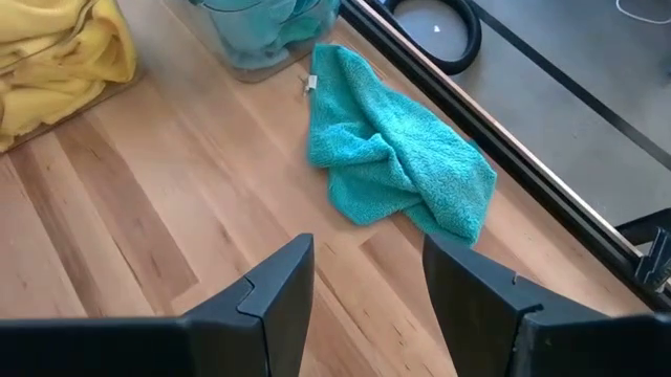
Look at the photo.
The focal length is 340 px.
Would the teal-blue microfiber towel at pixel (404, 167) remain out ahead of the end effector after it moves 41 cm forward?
no
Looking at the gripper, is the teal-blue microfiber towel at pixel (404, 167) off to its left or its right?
Right, that's it.
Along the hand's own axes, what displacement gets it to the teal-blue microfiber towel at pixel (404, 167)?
Move the gripper 5.1 cm to the right, 4.3 cm down and 22.8 cm forward.
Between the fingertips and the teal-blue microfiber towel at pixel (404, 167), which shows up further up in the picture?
In the picture, the teal-blue microfiber towel at pixel (404, 167) appears further up.
